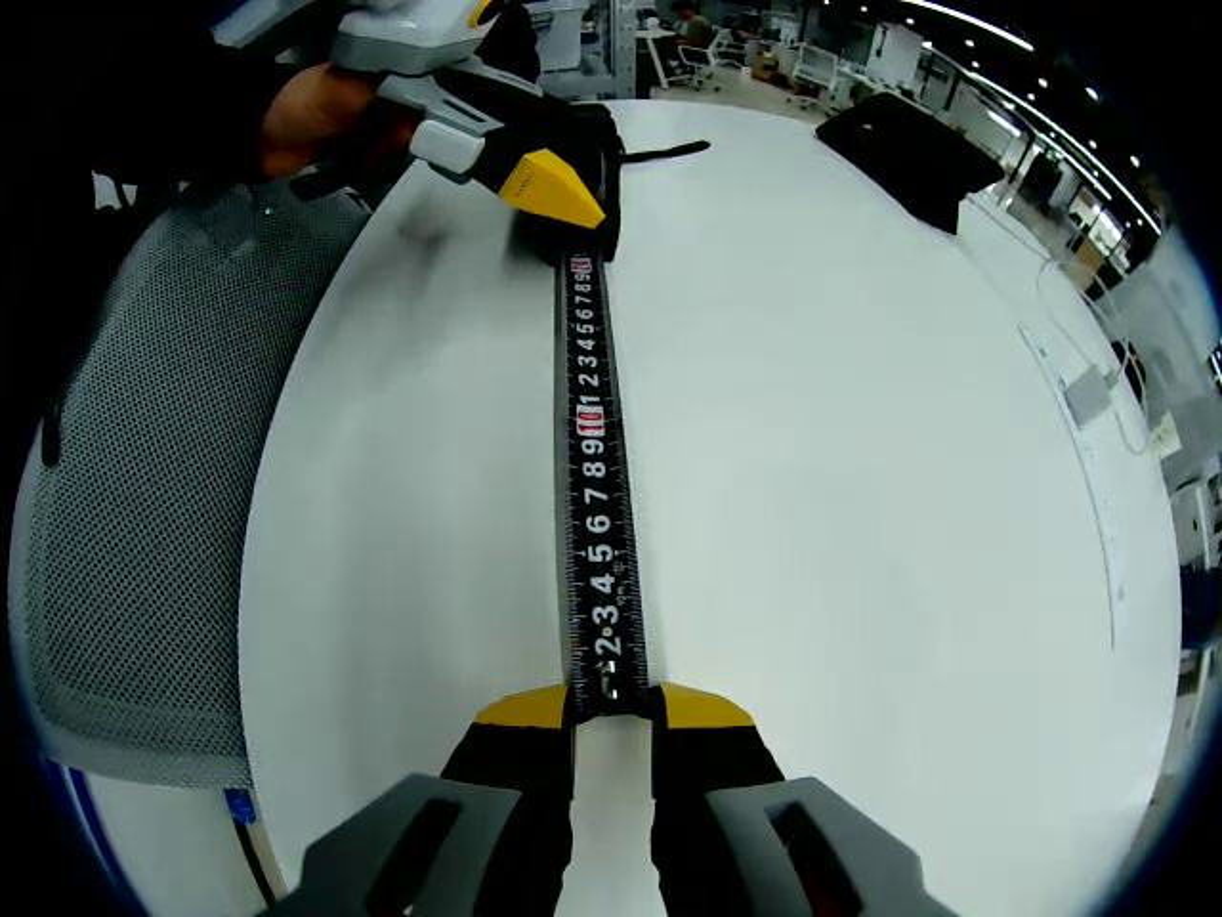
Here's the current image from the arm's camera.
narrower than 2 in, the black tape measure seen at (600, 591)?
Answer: Yep
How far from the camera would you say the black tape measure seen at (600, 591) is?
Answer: Estimated at 11.8 cm.
